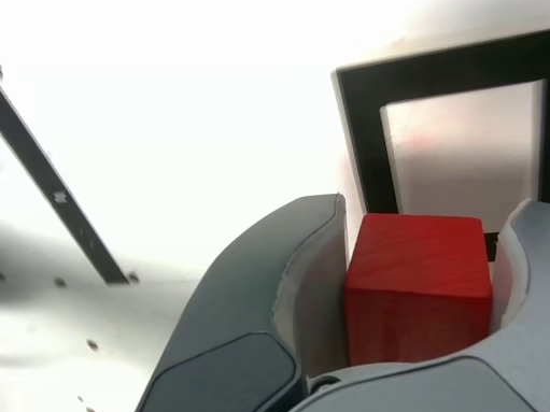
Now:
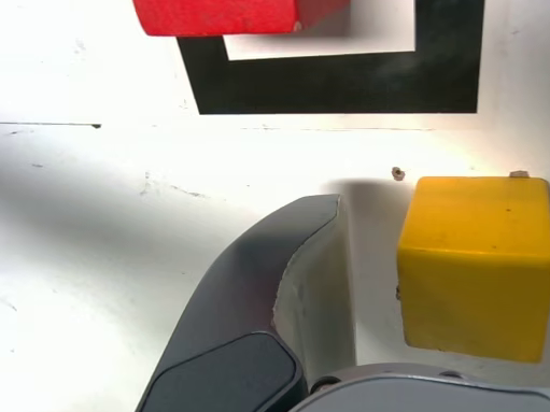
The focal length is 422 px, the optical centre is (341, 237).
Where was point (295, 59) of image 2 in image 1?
hidden
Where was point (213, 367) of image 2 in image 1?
on the gripper
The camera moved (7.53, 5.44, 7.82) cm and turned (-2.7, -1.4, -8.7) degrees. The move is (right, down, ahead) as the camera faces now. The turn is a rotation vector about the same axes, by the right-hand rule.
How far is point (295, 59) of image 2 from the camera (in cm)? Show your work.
Match in image 1: hidden, so can't triangulate
Estimated depth ≈ 13.2 cm
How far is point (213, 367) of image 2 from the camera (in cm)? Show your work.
Match in image 1: it moves with the camera, so can't triangulate
Estimated depth ≈ 7.0 cm
